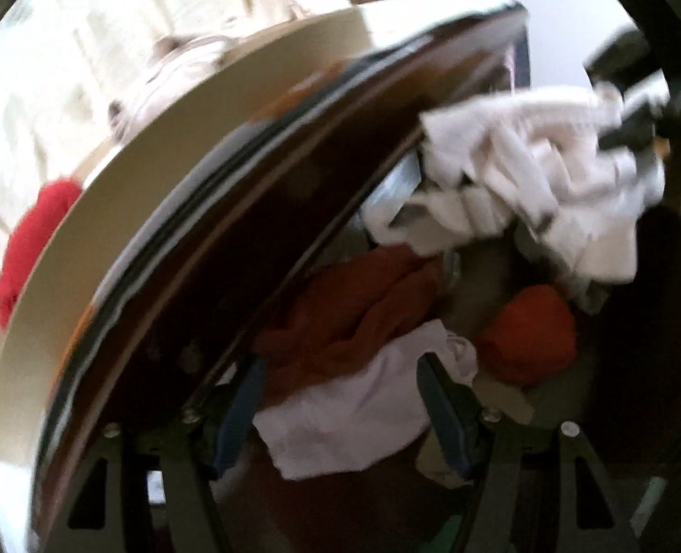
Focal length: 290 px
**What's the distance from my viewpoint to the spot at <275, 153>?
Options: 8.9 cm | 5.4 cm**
8.9 cm

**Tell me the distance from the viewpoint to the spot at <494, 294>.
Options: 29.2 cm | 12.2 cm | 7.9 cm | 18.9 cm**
18.9 cm

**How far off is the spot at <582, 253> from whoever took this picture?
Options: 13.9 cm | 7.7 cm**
7.7 cm

